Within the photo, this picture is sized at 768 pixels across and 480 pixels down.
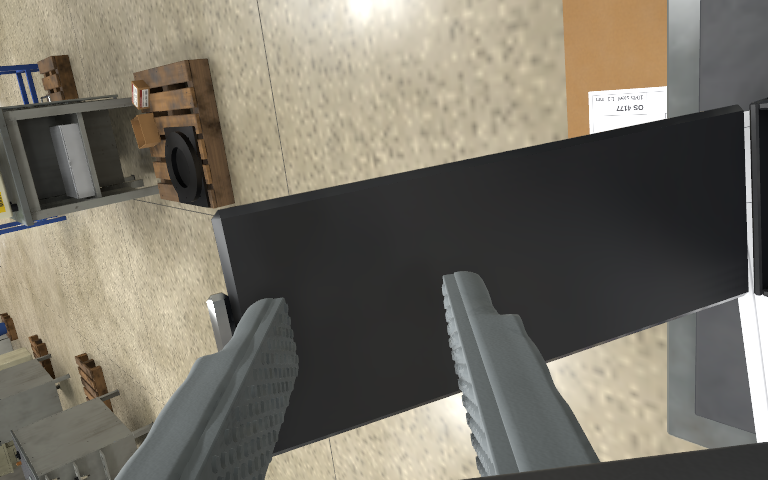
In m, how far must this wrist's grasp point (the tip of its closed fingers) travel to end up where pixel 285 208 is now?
0.06

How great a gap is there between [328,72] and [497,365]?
6.828ft

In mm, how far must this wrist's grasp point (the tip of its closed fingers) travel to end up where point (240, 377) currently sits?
58

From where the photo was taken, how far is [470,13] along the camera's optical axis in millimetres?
1583

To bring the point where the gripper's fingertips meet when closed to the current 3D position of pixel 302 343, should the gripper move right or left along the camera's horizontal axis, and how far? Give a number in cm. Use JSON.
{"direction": "left", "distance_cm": 2.7}

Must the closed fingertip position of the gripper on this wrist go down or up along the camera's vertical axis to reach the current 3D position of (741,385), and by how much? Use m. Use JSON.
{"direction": "down", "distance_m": 0.063}

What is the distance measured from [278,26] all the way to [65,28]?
2.71m

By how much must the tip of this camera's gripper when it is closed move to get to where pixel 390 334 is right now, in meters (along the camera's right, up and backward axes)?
(0.007, -0.013, -0.063)

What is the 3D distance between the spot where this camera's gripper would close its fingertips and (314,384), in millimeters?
67

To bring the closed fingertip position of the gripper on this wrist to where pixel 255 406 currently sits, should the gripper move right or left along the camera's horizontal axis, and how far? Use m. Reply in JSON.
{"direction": "left", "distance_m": 0.024}

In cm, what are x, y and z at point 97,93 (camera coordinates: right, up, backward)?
(-189.5, 96.9, -402.1)

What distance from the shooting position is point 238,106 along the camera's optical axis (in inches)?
103.84

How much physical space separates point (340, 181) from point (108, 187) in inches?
82.35

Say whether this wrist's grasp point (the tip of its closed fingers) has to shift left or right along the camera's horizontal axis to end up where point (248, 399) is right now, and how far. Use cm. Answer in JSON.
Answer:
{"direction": "left", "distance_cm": 2.5}

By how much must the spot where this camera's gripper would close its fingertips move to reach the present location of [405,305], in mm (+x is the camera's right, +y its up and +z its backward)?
(13, -2, -64)

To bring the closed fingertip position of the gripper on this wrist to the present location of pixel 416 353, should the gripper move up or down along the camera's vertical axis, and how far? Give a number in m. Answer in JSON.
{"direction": "down", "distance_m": 0.022}

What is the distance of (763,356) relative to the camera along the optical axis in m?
0.35

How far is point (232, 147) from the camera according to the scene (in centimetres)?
277.9

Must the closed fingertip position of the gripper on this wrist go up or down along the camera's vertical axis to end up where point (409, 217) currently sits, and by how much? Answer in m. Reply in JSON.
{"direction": "up", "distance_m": 0.034}

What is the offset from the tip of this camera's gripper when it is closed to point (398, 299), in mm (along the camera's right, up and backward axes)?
(10, 1, -62)
